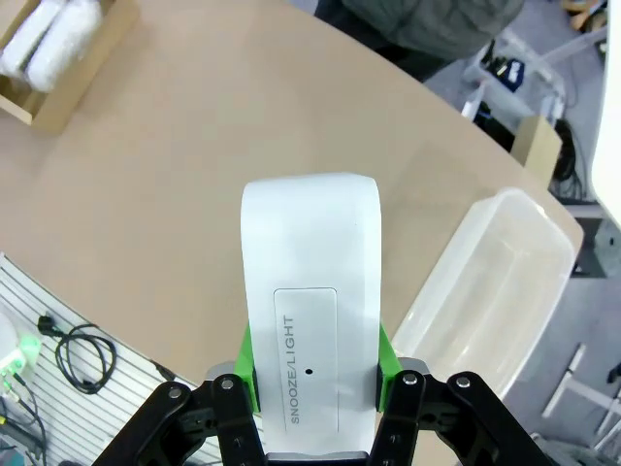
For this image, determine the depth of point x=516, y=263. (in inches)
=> 22.5
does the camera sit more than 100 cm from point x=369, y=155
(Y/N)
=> N
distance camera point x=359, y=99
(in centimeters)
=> 51.0
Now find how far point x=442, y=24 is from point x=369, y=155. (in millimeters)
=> 296
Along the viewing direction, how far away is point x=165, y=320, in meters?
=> 0.498
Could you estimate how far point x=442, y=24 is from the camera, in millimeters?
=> 518
